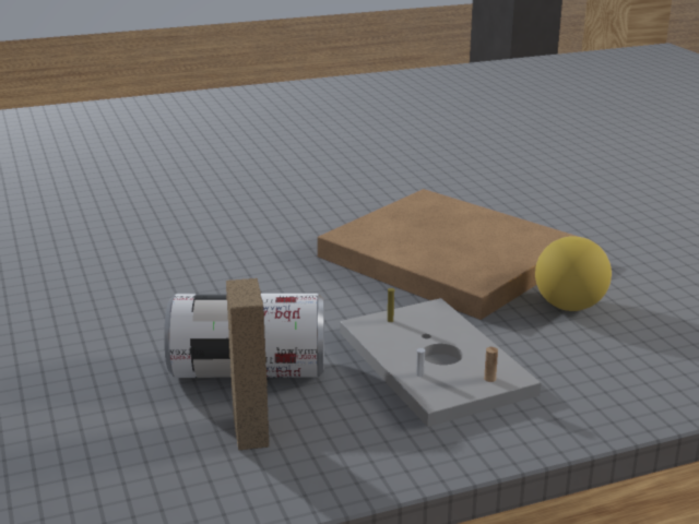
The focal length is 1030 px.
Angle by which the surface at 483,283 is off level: 0 deg
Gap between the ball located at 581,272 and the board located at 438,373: 7.8cm
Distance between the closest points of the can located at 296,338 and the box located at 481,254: 13.2cm
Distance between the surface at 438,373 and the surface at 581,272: 17.2cm
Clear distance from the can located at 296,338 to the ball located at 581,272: 20.2cm
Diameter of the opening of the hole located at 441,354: 3.4cm
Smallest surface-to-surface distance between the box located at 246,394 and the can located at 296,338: 3.0cm
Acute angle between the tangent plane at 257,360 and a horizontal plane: 90 deg
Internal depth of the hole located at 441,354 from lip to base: 1.0cm
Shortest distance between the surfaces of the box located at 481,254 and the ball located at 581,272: 1.3cm
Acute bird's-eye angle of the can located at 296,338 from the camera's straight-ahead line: 89 deg
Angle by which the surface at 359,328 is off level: 0 deg
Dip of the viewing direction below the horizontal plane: 26 deg
